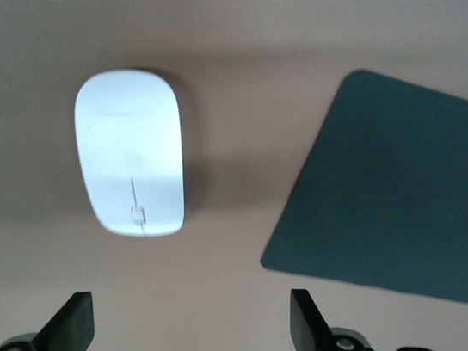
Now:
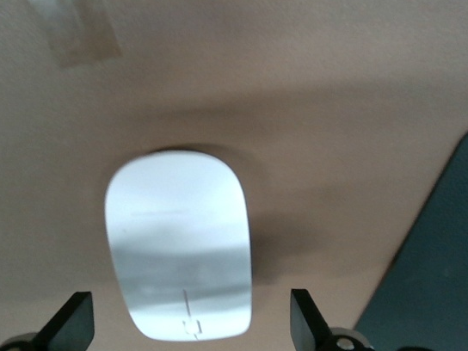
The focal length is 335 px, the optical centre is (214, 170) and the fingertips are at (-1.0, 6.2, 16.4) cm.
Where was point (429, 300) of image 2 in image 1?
[327, 215]
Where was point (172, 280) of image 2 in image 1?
[123, 170]
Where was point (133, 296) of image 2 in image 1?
[94, 183]
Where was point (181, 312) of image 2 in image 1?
[129, 201]
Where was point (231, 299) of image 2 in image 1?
[168, 193]
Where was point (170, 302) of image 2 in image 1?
[122, 191]
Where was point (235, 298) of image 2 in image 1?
[170, 193]
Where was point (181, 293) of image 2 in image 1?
[129, 182]
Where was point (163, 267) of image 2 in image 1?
[116, 158]
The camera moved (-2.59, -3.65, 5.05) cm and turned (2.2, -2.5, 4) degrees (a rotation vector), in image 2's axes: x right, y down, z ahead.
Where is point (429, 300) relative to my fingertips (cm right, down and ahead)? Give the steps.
Same point in image 1: (327, 215)
Lens distortion: small
Corrected for the turn = (327, 215) rotated by (-2.2, 2.5, -4) degrees = (348, 220)
Disparity in x = 348 − 429 = -81 px
Pixels from centre = 348 − 214 = 134 px
Depth = (focal length × move right − pixels from centre × move ahead) / disparity = (335 × (-2.59) − 134 × 5.05) / (-81) = (-867.65 − 676.7) / (-81) = -1544.35 / (-81) = 19.1 cm
Right of the camera ≈ 12.5 cm
Down from the camera ≈ 7.5 cm
Offset = (right, down, depth) − fingertips = (12.5, 7.5, 19.1) − (-1.0, 6.2, 16.4) = (13.5, 1.3, 2.7) cm
Between the fingers? no
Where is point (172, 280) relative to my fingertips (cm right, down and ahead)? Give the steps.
Same point in image 1: (123, 170)
Lens distortion: small
Corrected for the turn = (123, 170) rotated by (-2.2, 2.5, -4) degrees = (139, 189)
Disparity in y = 189 − 280 = -91 px
Pixels from centre = 189 − 170 = 19 px
Depth = (focal length × move down − pixels from centre × move ahead) / disparity = (335 × (-3.65) − 19 × 5.05) / (-91) = (-1222.75 − 95.95) / (-91) = -1318.7 / (-91) = 14.5 cm
Right of the camera = (x − centre x) × depth / focal length = (172 − 214) × 14.5 / 335 = -1.8 cm
Down from the camera = (y − centre y) × depth / focal length = (280 − 170) × 14.5 / 335 = 4.8 cm
Offset = (right, down, depth) − fingertips = (-1.8, 4.8, 14.5) − (-1.0, 6.2, 16.4) = (-0.8, -1.4, -1.9) cm
Between the fingers? maybe
